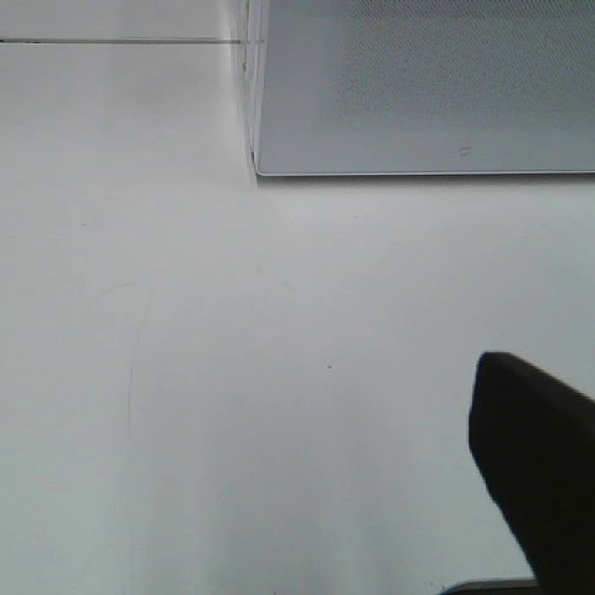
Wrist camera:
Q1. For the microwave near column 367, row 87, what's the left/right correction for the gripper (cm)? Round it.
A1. 11 right

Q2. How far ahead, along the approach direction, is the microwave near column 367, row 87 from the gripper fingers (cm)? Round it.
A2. 38

